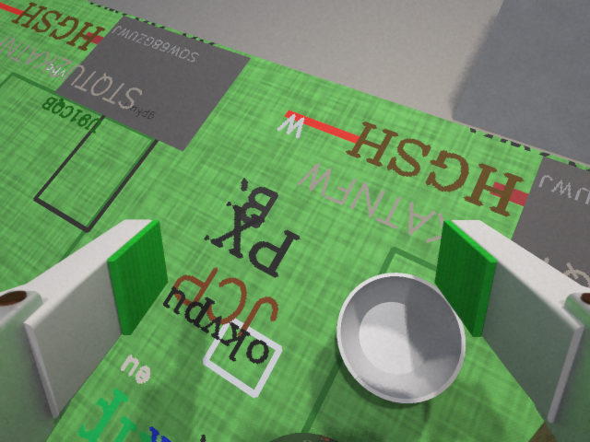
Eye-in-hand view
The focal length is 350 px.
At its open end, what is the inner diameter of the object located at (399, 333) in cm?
Roughly 4.7 centimeters
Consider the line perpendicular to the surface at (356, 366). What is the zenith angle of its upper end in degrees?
Roughly 68 degrees
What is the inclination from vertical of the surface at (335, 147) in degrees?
Roughly 90 degrees
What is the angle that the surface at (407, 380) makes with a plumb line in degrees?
Roughly 28 degrees
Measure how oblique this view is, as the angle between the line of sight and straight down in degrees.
Roughly 23 degrees
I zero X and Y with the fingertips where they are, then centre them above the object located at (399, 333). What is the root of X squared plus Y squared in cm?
Roughly 4.2 centimeters
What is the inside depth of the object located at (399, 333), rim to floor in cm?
Roughly 1.8 centimeters
